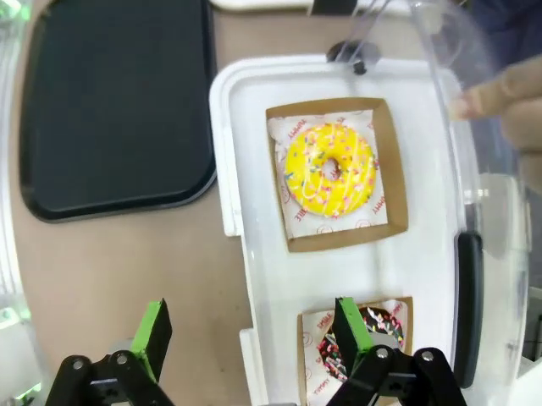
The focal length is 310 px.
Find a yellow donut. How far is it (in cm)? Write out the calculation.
Position in the image: (326, 144)
Edges: (316, 127), (344, 213)
Apparent span = sqrt((344 - 316)**2 + (213 - 127)**2) = 90 px
Physical span ~ 8.7 cm
Depth = focal length * physical span / apparent span = 310 * 8.7 / 90 = 30.0 cm
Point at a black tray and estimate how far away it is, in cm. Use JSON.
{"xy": [115, 126], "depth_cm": 31.0}
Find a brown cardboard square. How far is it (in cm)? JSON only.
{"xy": [384, 130], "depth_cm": 30.5}
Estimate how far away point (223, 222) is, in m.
0.291
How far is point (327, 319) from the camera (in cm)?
30.7
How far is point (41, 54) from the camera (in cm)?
30.2
